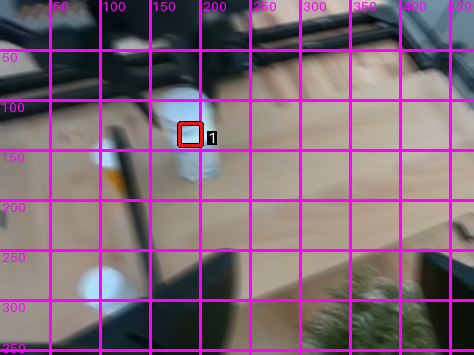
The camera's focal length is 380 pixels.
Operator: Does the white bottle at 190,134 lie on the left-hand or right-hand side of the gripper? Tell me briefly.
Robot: Hmm, left.
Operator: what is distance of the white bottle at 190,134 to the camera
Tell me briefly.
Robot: The camera is 0.326 metres from the white bottle at 190,134.
